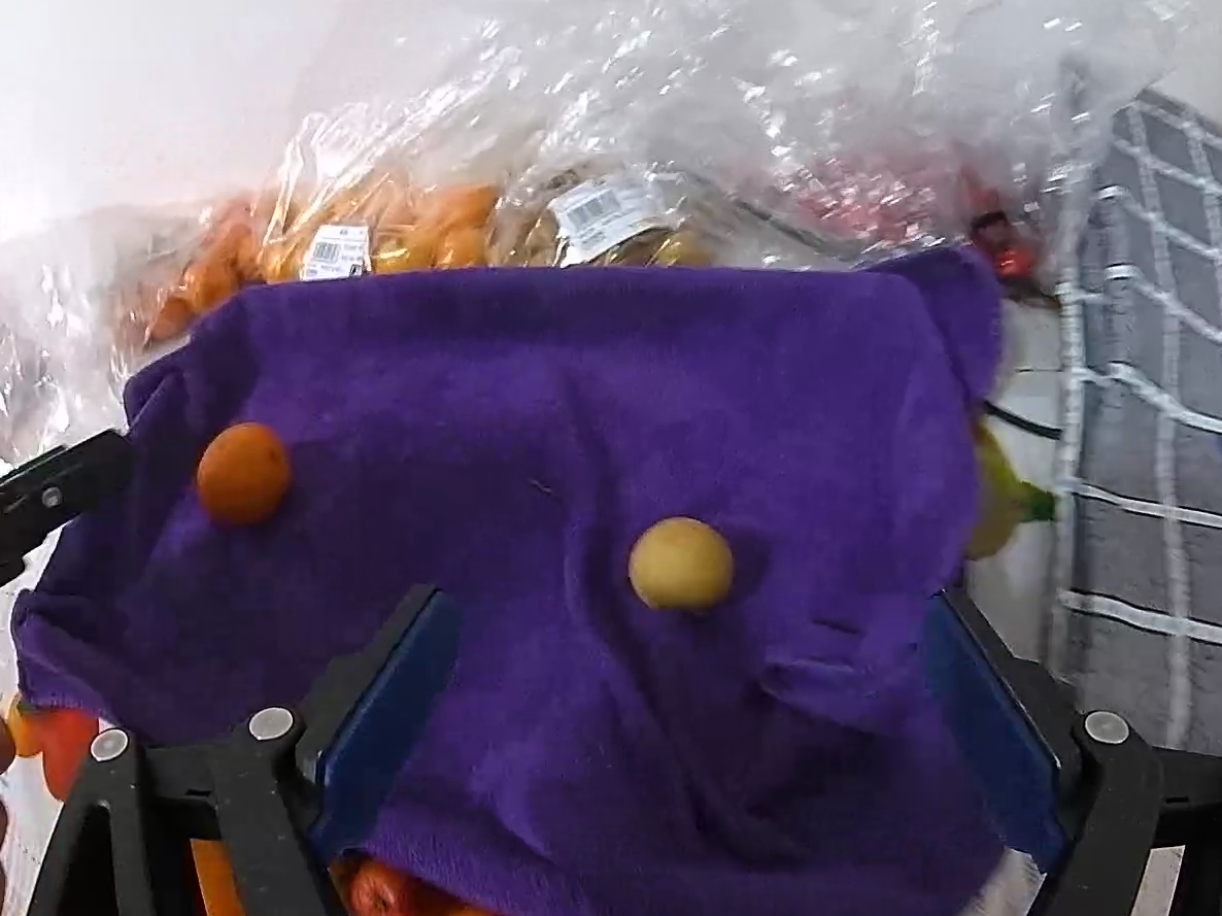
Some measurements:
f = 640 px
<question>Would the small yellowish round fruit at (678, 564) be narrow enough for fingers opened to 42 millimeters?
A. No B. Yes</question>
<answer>B.</answer>
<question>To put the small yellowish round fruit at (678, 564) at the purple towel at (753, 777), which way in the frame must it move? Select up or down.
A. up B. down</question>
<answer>B.</answer>
